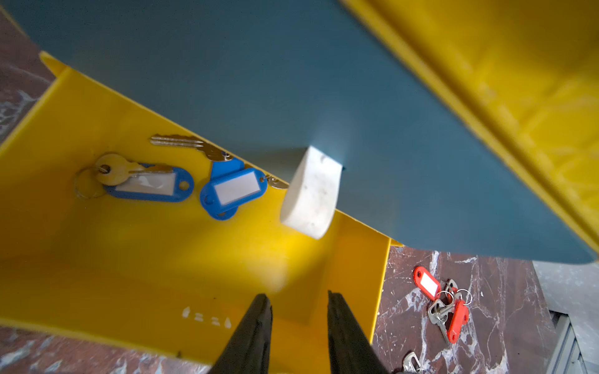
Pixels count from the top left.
[INFO] move to the blue-tagged keys @ [233, 191] in tool frame: Left: 0.047 m; up: 0.016 m; forward: 0.072 m
[INFO] the open yellow drawer @ [130, 252] camera distance: 0.125 m
[INFO] end effector lateral offset to the open yellow drawer @ [130, 252]: Left: 0.100 m
